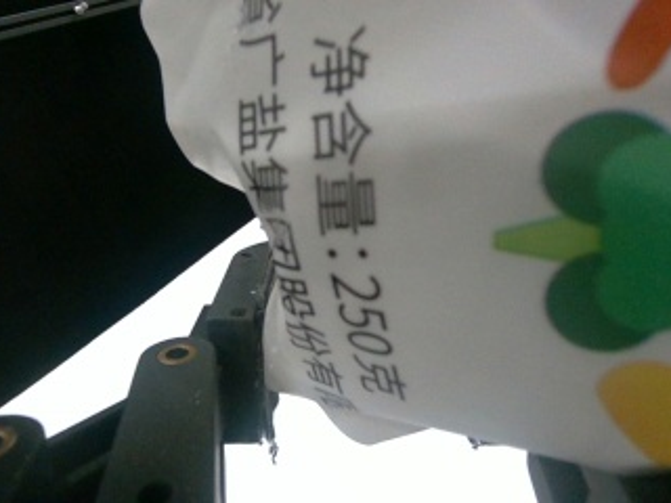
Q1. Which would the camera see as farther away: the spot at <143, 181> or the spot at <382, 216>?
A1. The spot at <143, 181>

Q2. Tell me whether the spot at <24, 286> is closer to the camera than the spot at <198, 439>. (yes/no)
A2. No

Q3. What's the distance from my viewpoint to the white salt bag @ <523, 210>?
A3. 5.3 cm

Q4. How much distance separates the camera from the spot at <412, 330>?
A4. 6.4 cm

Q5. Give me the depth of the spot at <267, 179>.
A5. 6.6 cm

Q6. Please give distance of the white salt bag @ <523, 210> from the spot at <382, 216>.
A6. 1.7 cm

